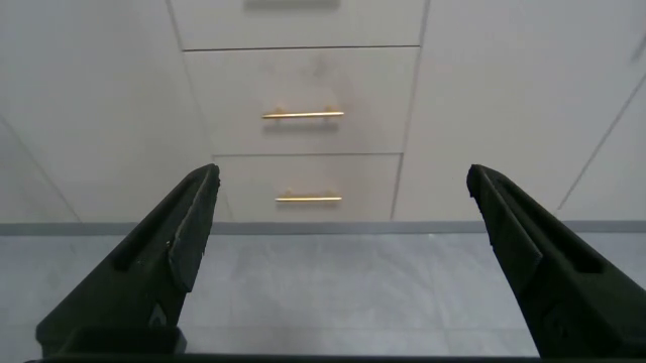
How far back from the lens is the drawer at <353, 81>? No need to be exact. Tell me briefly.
The drawer at <353, 81> appears at a camera distance of 60 cm.
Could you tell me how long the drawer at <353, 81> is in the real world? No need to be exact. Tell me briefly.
The true length of the drawer at <353, 81>, not its pixel size, is 40 cm.
